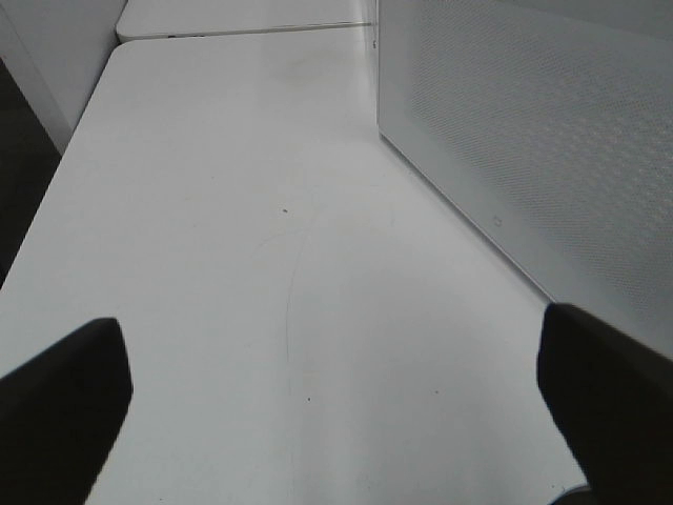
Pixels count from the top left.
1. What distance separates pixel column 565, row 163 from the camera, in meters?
0.331 m
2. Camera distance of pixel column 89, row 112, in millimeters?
617 mm
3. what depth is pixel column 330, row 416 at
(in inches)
14.4 in
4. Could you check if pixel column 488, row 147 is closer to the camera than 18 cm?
No
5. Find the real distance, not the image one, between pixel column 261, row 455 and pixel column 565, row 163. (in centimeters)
27.5 cm
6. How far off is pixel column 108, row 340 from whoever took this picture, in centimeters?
11.1 cm
